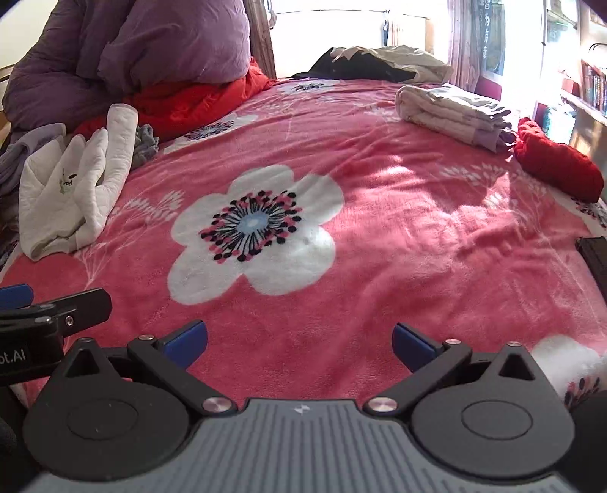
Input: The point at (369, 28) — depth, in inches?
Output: 97.2 in
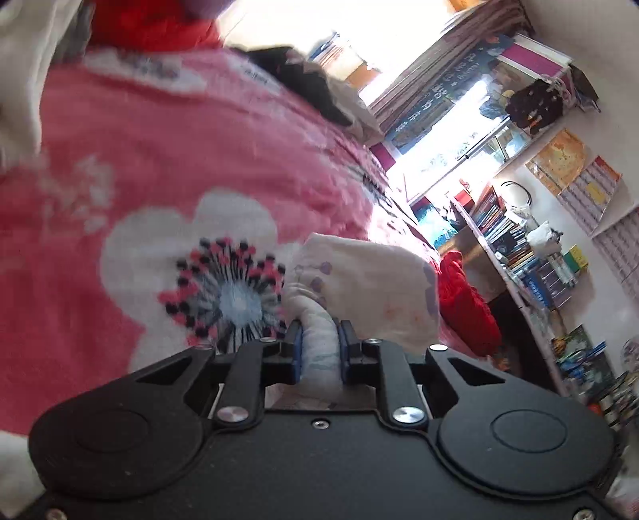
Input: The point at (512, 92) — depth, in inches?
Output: 61.4 in
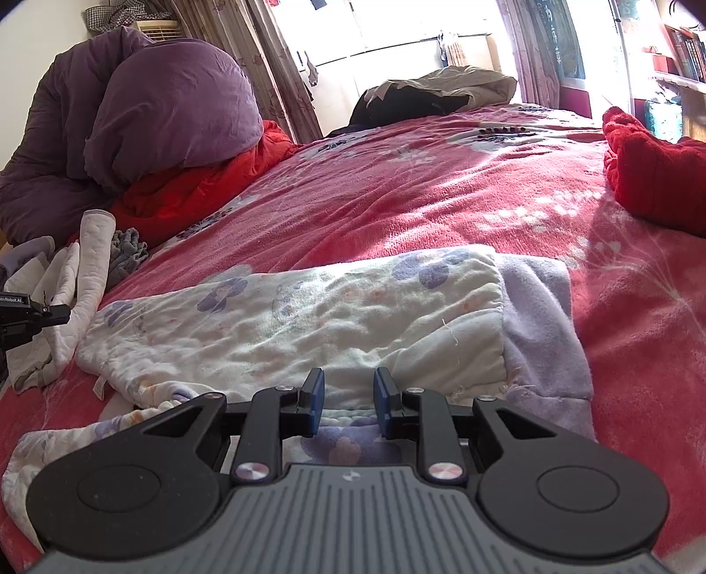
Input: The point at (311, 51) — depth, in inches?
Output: 103.5 in
